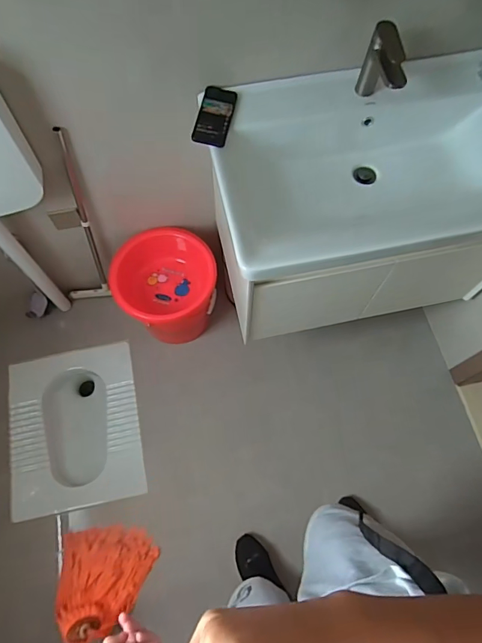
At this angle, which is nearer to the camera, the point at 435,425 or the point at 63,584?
the point at 63,584

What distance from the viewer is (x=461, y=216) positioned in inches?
44.09

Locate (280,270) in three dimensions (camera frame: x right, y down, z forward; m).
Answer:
(0.121, -0.158, 1.321)

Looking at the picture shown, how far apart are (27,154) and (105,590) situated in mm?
1267

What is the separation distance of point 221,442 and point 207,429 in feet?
0.229

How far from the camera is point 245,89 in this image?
3.328 feet

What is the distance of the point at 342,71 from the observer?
39.50 inches

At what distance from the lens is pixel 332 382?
67.14 inches

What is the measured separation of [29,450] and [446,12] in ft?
5.811

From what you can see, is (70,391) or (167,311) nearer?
(167,311)

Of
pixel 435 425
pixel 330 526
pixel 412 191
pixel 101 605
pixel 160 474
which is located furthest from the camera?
pixel 435 425

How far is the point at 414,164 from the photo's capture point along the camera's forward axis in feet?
3.759

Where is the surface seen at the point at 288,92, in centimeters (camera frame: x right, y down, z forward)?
(11.4, -54.5, 102.0)

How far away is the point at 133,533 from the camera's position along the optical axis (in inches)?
55.52

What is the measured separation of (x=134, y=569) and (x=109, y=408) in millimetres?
545

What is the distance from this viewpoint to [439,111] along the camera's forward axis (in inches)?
42.77

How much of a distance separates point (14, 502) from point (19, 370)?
459mm

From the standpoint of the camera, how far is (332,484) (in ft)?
5.510

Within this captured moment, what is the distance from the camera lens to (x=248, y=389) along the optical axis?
159.3 centimetres

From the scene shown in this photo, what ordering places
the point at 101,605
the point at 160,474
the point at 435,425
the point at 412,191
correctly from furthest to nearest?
the point at 435,425
the point at 160,474
the point at 101,605
the point at 412,191

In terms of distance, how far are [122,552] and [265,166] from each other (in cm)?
125.4

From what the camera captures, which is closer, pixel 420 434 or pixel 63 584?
pixel 63 584

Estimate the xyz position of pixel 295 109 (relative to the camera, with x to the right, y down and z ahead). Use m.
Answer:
(0.133, -0.513, 1.038)
